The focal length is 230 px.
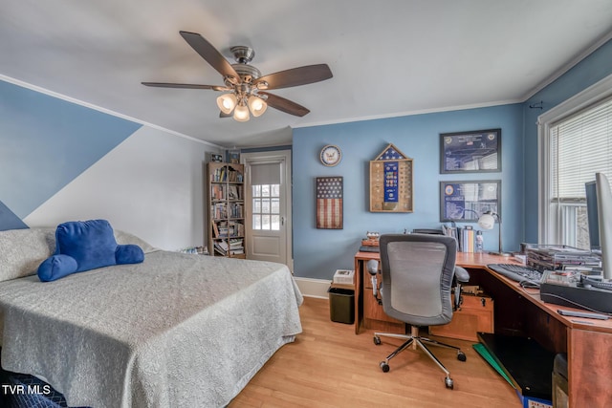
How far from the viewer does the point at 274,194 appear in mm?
4332

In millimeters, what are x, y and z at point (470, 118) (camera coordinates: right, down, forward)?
(1847, -953, 2631)

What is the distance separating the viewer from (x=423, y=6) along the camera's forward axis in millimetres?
1271

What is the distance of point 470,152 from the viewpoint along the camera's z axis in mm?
2629

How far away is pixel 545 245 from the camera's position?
1.95 m

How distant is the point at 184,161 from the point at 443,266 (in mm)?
3684

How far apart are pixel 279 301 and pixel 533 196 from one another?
2668 mm

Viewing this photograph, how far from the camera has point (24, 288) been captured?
1.59 m

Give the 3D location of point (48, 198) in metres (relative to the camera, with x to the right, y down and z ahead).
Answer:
(-2.45, -0.05, 2.23)

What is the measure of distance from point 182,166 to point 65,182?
1431 millimetres

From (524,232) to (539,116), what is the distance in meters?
1.17

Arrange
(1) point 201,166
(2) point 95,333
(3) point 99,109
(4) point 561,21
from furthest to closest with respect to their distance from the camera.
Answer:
(1) point 201,166, (3) point 99,109, (4) point 561,21, (2) point 95,333

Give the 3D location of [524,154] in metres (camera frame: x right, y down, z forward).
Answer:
(2.30, -0.52, 2.48)

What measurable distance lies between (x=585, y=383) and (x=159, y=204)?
411 cm

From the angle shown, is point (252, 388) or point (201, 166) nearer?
point (252, 388)

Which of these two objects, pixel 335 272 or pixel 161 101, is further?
pixel 335 272

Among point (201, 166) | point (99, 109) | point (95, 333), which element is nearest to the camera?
point (95, 333)

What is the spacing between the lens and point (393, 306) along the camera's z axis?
6.06ft

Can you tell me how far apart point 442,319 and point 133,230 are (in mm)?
3445

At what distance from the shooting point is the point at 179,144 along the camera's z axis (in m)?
3.59

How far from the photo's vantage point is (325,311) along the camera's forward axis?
111 inches

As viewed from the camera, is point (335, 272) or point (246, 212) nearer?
point (335, 272)

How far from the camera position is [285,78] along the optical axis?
1526mm
